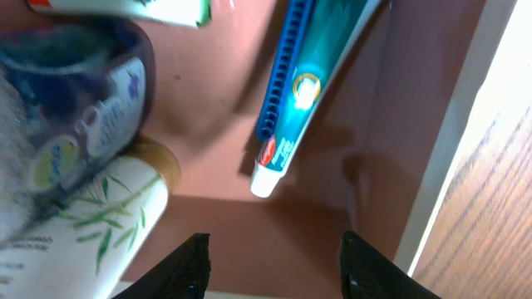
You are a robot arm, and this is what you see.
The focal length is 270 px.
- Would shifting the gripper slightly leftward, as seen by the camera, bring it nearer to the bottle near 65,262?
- yes
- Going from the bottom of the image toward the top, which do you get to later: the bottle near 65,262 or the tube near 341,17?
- the tube
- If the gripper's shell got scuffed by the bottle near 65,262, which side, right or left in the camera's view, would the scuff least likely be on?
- right
